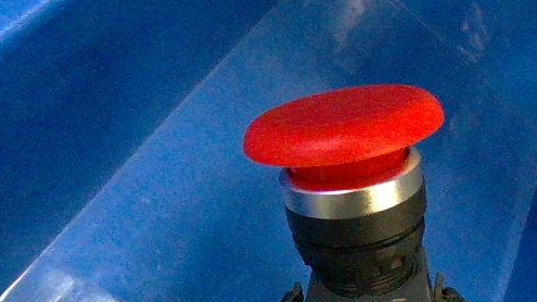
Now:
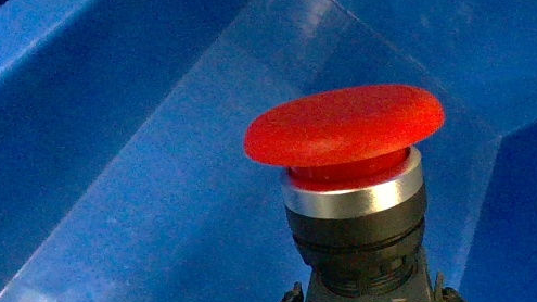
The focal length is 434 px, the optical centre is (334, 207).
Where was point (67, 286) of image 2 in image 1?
[96, 267]
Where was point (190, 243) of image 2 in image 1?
[224, 231]
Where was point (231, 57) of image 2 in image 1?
[274, 39]
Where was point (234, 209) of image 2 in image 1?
[271, 198]
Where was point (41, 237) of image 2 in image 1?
[71, 214]
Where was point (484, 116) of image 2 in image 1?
[534, 117]
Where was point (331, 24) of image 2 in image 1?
[378, 12]
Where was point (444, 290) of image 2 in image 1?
on the gripper
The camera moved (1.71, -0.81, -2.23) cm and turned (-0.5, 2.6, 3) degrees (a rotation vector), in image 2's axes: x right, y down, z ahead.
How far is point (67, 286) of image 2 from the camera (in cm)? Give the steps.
Match in image 1: (96, 267)
Lens distortion: small
With the camera's turn undone = (96, 267) rotated by (0.5, -2.6, -3) degrees = (74, 278)
Disparity in y = 278 - 286 = -8 px, too small to triangulate
Estimated depth ≈ 27.0 cm
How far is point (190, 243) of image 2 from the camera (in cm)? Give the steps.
Match in image 1: (224, 231)
Lens distortion: small
With the camera's turn undone = (224, 231) rotated by (0.5, -2.6, -3) degrees = (204, 234)
Disparity in x = 204 - 190 = 14 px
Pixels from centre = 204 - 334 = -130 px
Depth = (focal length * move right - pixels from centre * move ahead) / disparity = (434 * 1.71 - (-130) * (-2.23)) / 14 = (742.14 - 289.9) / 14 = 452.24 / 14 = 32.3 cm
